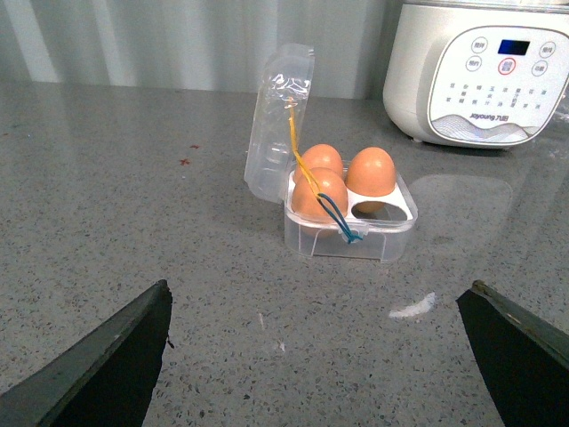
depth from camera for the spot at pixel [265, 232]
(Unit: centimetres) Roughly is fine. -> It's roughly 29 centimetres from the lens.
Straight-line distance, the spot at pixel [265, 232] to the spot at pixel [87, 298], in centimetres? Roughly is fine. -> ~14 centimetres
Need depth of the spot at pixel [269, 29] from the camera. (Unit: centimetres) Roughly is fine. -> The camera is 64 centimetres from the spot at pixel [269, 29].
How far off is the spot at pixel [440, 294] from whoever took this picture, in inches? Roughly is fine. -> It's 10 inches away.
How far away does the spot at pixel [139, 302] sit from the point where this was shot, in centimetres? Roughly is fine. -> 9 centimetres, roughly.
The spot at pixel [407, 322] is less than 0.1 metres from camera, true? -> No
